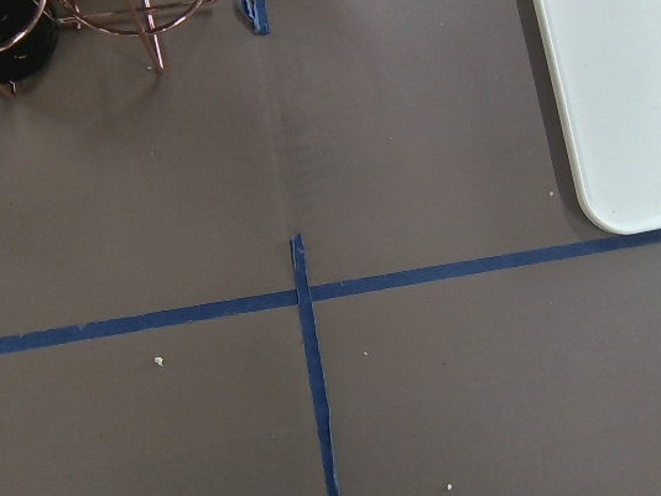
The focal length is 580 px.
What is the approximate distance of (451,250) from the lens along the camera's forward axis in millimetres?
393

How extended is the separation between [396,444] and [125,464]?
0.547ft

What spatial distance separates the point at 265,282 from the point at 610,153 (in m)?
0.27

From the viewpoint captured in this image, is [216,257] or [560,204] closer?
[216,257]

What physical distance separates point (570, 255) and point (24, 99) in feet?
1.23

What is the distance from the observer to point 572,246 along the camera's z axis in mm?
406

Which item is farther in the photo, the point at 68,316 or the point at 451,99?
the point at 451,99

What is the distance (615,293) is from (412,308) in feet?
0.50

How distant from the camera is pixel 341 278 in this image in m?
0.38

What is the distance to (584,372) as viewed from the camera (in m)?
0.40

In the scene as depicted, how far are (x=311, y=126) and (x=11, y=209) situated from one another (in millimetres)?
191

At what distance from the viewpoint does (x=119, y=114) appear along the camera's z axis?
368 mm

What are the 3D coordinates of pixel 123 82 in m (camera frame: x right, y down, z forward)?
(-0.132, -0.106, 0.370)

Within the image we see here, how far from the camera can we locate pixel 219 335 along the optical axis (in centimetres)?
36.5

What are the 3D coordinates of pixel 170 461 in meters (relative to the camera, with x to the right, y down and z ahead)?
(-0.096, 0.129, 0.354)

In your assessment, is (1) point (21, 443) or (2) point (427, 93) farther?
(2) point (427, 93)

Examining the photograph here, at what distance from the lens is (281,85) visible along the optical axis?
38.5 centimetres

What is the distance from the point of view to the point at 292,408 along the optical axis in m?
0.37

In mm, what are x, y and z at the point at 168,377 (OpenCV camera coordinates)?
(-99, 80, 358)

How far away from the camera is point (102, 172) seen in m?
0.36

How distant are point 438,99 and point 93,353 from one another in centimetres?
28.0
